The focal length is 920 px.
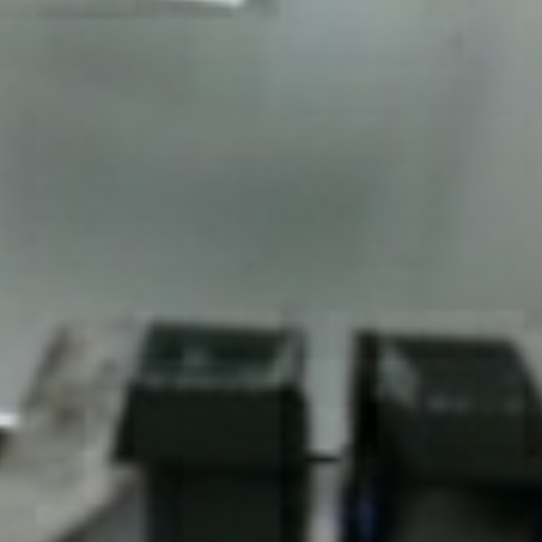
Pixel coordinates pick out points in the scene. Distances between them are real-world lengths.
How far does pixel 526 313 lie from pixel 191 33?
0.100 meters

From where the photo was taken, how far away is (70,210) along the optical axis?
0.209m

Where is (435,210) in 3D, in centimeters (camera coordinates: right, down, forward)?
(3.7, -1.4, 20.7)

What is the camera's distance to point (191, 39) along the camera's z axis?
0.191m

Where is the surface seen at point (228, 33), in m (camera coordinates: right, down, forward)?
(-0.009, -0.049, 0.191)

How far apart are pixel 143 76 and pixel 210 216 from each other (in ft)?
0.113

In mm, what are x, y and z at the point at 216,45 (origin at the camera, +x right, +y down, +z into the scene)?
(-11, -47, 192)

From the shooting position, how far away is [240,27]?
0.190 meters

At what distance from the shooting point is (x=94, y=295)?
21.8 centimetres

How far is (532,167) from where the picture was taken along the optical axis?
0.202m

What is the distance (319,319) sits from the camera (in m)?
0.219

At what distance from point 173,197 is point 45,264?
0.035 meters

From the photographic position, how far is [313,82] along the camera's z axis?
0.195 meters

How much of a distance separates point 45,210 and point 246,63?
0.185ft

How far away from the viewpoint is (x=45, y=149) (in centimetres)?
20.2

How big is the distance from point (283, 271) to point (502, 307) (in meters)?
0.052

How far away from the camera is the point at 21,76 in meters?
0.196

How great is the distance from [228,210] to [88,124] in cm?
3.6
